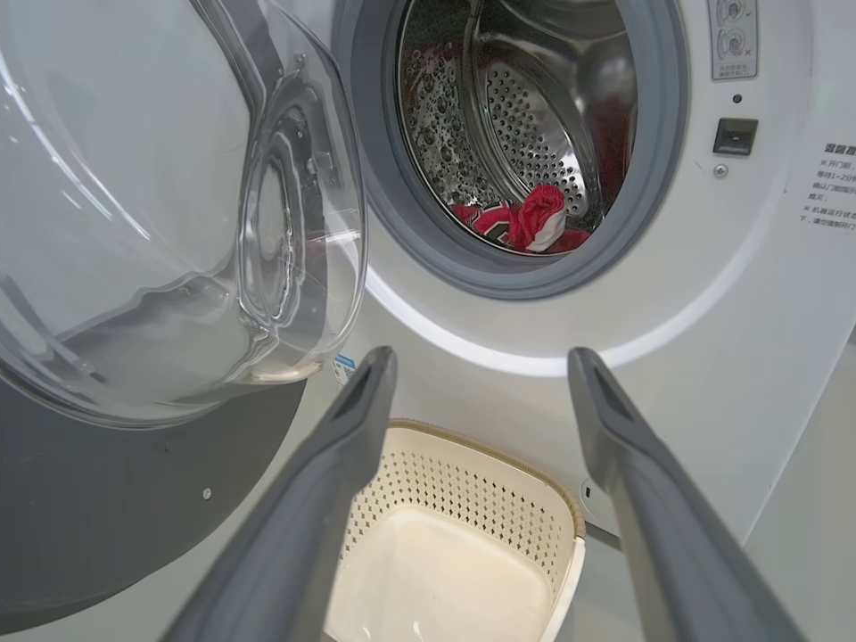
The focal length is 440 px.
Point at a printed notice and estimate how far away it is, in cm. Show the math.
Position in the image: (846, 176)
Opposite edges: (830, 228), (850, 144)
Size in pixels = sqrt((850 - 830)^2 + (228 - 144)^2) = 86 px
Real size ≈ 4.4 cm
Distance = focal length * real size / size in pixels = 440 * 4.4 / 86 = 22.5 cm
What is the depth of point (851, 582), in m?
0.452
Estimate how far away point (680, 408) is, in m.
0.348
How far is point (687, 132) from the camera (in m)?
0.268
